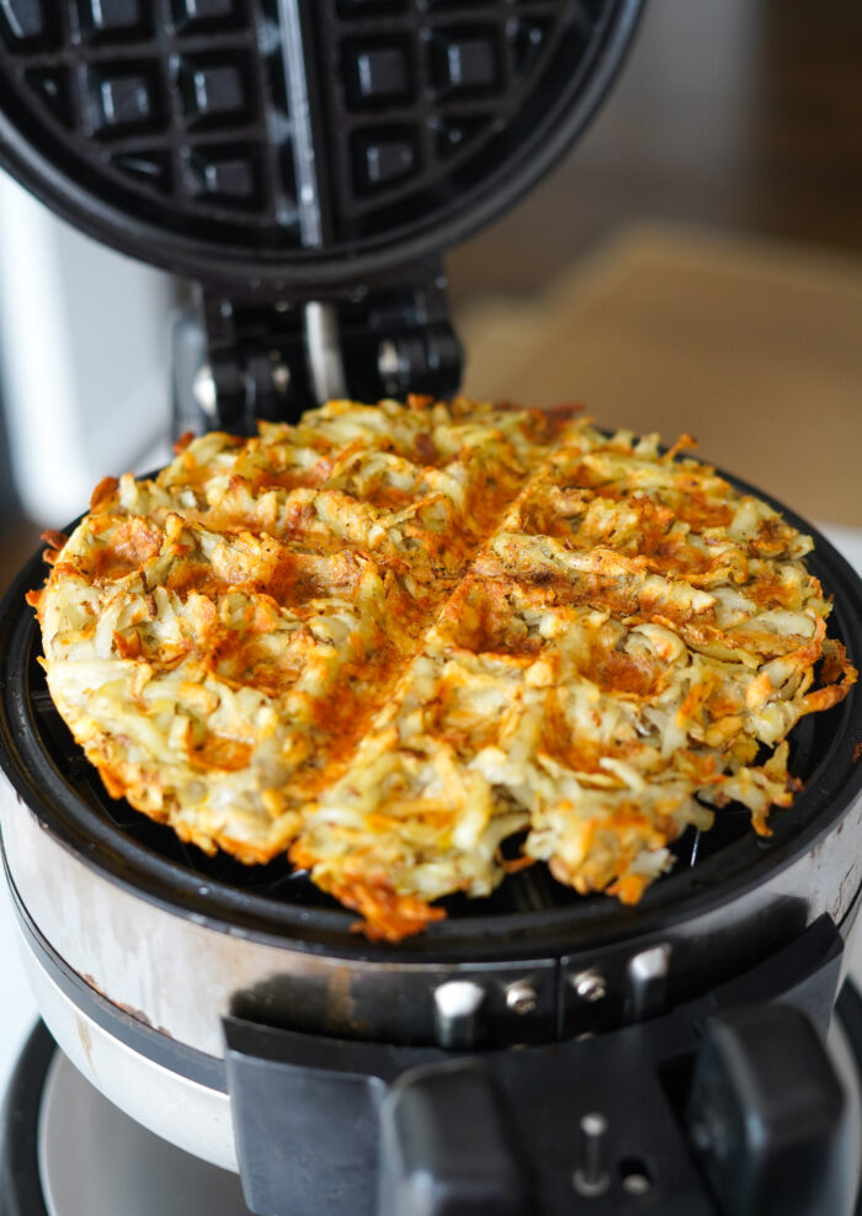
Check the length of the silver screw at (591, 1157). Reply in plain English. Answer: Measured along its longest side, the silver screw at (591, 1157) is about 0.016m.
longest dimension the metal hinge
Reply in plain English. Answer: At full length, the metal hinge measures close to 0.082m.
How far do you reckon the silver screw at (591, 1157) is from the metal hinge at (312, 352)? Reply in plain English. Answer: The distance from the silver screw at (591, 1157) to the metal hinge at (312, 352) is 0.286m.
